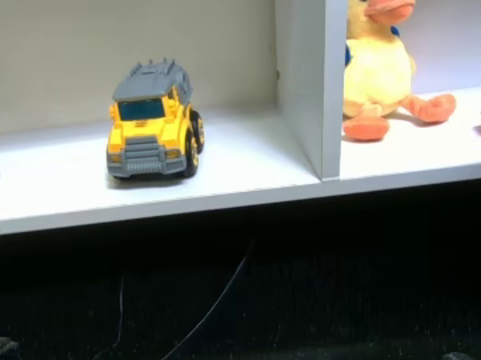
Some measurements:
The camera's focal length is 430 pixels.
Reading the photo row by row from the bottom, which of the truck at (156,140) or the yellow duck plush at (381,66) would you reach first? the truck
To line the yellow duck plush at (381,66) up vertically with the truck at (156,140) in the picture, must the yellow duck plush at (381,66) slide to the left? yes
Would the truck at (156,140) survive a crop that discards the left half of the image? no
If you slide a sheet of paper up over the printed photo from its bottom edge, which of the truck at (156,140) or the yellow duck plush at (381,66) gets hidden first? the truck
